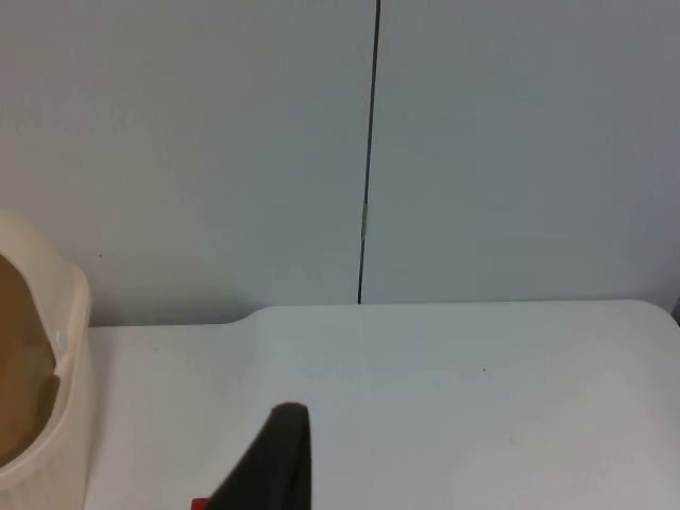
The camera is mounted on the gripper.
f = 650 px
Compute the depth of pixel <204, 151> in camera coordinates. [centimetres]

Approximately 59.5cm.

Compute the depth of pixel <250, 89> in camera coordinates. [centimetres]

Approximately 55.8cm.

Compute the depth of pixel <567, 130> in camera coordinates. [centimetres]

Approximately 61.0cm.

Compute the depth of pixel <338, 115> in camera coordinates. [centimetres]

Approximately 58.0cm.

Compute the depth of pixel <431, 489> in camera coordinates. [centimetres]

Approximately 57.5cm.

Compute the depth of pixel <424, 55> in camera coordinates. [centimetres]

Approximately 54.8cm.

